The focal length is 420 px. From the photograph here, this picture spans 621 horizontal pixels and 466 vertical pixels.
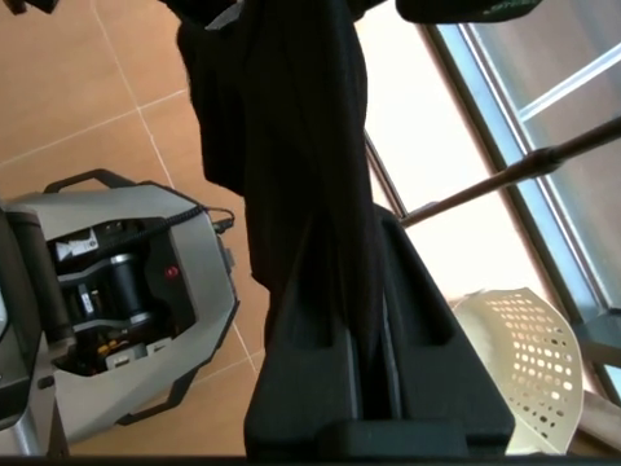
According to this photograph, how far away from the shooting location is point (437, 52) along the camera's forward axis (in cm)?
133.8

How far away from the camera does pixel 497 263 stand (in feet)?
4.346

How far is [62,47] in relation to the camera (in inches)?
51.68

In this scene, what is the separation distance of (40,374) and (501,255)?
1.278m

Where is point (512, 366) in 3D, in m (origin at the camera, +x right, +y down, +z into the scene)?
(0.620, 0.410, 1.257)

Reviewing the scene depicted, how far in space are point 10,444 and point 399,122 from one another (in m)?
1.220

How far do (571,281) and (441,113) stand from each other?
2.264ft

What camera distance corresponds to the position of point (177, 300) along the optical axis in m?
1.011

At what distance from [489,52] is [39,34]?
4.738 feet

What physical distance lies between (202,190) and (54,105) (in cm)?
52.9

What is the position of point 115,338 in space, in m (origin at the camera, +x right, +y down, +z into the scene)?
(-0.504, 0.273, 1.083)

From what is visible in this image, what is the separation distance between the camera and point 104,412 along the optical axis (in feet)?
3.144

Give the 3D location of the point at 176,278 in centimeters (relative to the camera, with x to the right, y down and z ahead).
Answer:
(-32.4, 11.1, 101.5)

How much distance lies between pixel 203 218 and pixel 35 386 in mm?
683

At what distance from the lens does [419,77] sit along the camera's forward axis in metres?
1.329

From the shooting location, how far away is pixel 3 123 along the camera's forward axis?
1277 mm

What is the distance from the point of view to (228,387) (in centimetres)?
124.2

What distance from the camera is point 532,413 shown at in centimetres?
115.2
